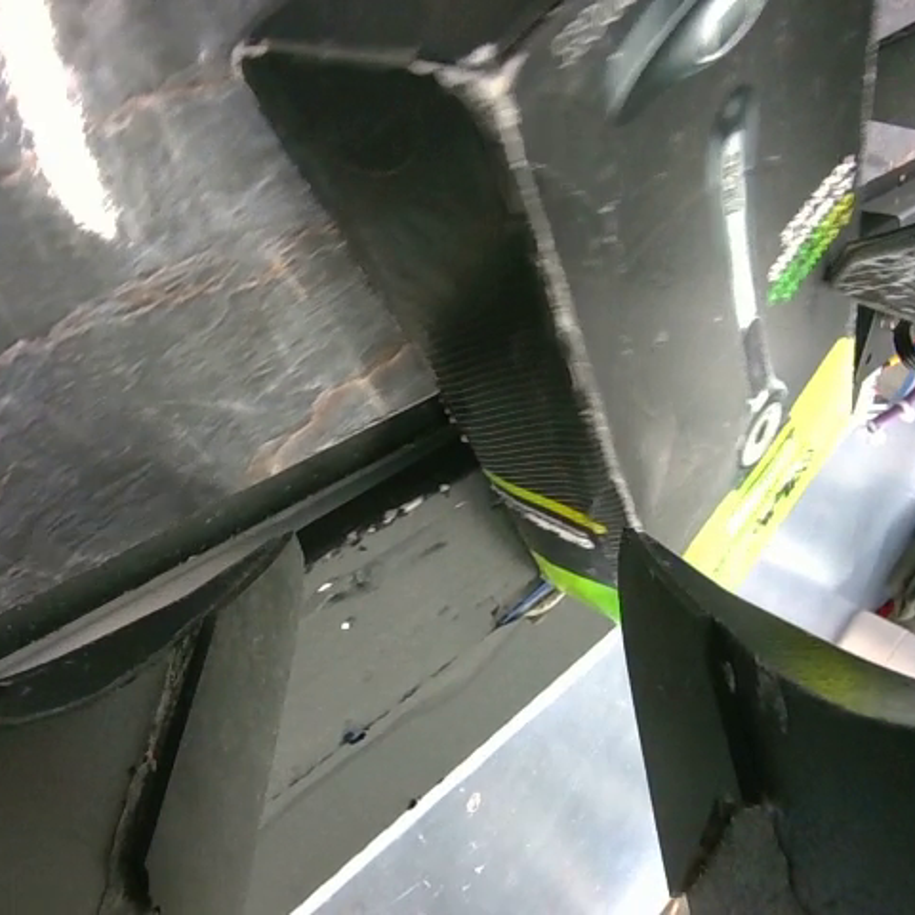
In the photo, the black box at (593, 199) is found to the right of the gripper.
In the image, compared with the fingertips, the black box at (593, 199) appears higher.
